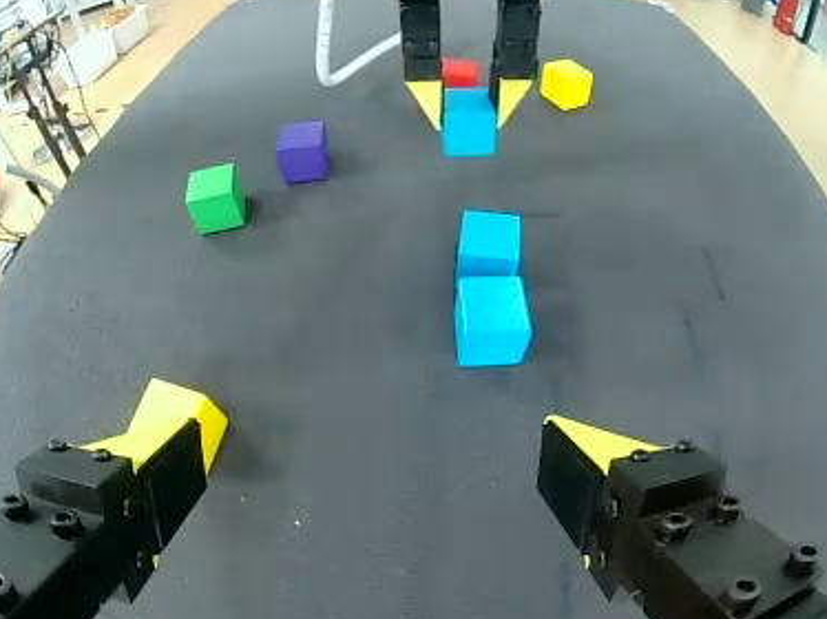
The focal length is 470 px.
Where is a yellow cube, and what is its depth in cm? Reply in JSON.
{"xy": [567, 82], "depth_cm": 33.6}
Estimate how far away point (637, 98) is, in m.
0.363
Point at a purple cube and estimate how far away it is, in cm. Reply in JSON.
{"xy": [301, 144], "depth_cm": 28.8}
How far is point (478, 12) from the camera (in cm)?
50.3
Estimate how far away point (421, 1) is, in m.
0.203
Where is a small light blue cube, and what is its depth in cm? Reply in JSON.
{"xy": [469, 116], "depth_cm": 25.2}
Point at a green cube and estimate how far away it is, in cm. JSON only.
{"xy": [213, 189], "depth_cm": 26.5}
